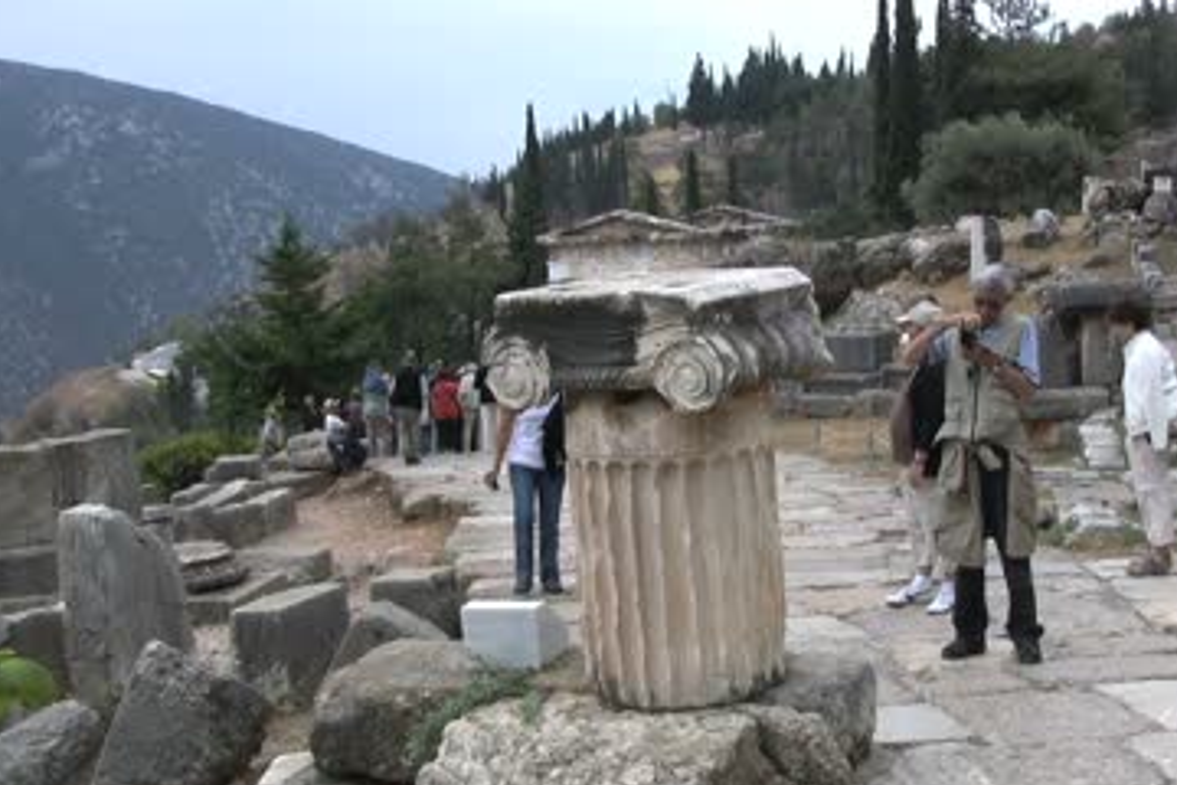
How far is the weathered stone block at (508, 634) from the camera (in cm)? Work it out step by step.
Endpoints: (462, 634), (569, 635)
Real span ~ 32.2 cm
Apparent span = sqrt((569 - 462)**2 + (635 - 634)**2) = 107 px
Focal length ~ 1780 px
Depth = focal length * real span / apparent span = 1780 * 32.2 / 107 = 535.7 cm
